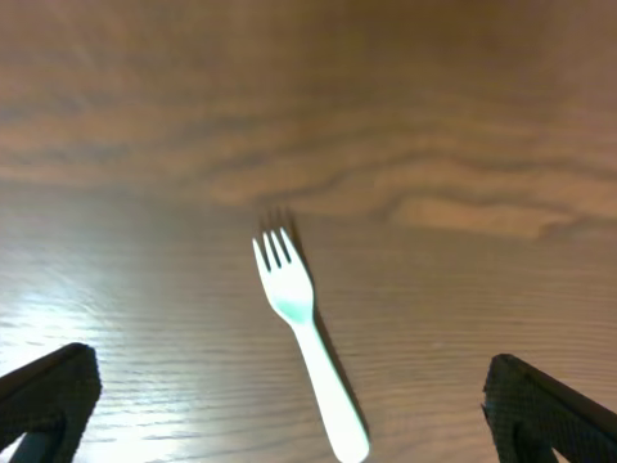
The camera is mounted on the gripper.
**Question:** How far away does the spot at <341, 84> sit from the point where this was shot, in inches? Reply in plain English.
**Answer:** The camera is separated from the spot at <341, 84> by 9.0 inches.

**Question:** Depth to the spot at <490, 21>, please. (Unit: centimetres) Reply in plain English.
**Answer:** Seen from the camera, the spot at <490, 21> lies at a depth of 23.7 centimetres.

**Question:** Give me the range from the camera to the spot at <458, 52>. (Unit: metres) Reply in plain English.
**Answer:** From the lens, the spot at <458, 52> is about 0.237 metres away.

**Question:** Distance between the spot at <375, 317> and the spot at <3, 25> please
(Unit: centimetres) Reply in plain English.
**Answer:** The spot at <375, 317> and the spot at <3, 25> are 25.0 centimetres apart.

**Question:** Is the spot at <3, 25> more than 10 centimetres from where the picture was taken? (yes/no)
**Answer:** Yes

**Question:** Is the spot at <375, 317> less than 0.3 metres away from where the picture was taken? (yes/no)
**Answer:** Yes

